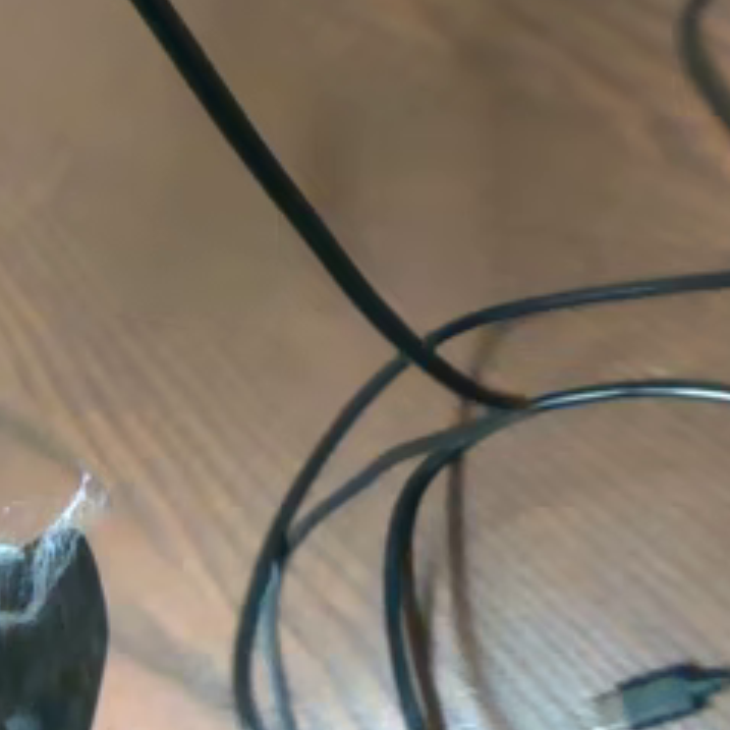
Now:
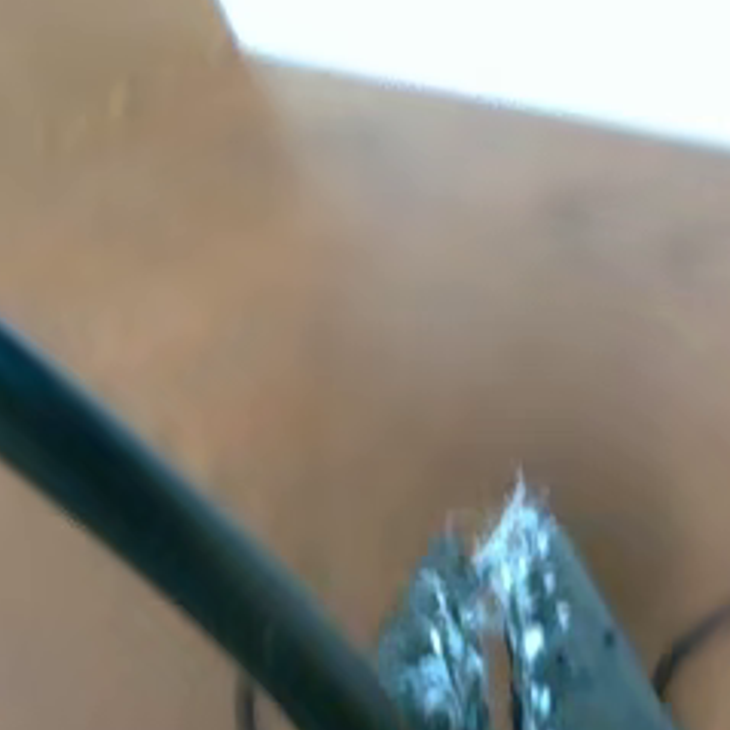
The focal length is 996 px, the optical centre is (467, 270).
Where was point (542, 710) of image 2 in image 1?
on the gripper
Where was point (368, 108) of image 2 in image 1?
out of view
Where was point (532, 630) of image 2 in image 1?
on the gripper
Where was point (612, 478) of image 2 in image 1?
out of view
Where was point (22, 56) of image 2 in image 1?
out of view
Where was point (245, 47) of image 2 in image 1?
out of view
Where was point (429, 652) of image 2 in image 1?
on the gripper
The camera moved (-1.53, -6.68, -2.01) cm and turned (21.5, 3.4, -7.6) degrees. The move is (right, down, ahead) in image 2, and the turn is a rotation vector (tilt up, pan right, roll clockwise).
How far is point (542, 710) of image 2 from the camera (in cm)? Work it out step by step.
In image 1: it moves with the camera, so can't triangulate
Depth: about 6.3 cm
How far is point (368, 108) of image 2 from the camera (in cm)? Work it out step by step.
In image 1: out of view, so can't triangulate
Depth: about 65.3 cm
